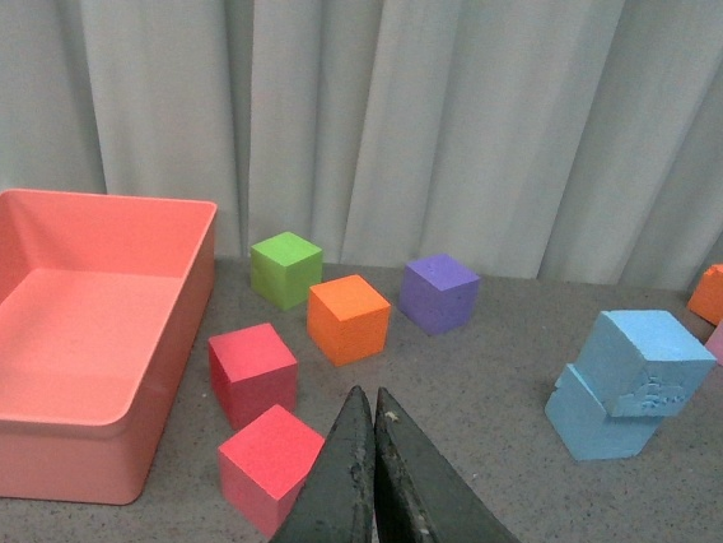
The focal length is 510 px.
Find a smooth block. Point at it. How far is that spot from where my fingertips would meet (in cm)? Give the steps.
Where the fingertips would meet: at (366, 405), depth ≈ 10.2 cm
Smooth block: at (266, 459), depth ≈ 34.3 cm
Forward = object depth - fingertip depth = 34.3 - 10.2 = 24.1 cm
Right of the fingertips ≈ -4.3 cm
Down from the fingertips ≈ 8.0 cm
Distance = sqrt(forward^2 + right^2 + down^2) = sqrt(24.1^2 + (-4.3)^2 + 8.0^2) = 25.8 cm
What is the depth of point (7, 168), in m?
0.618
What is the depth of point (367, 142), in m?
0.577
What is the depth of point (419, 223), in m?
0.649
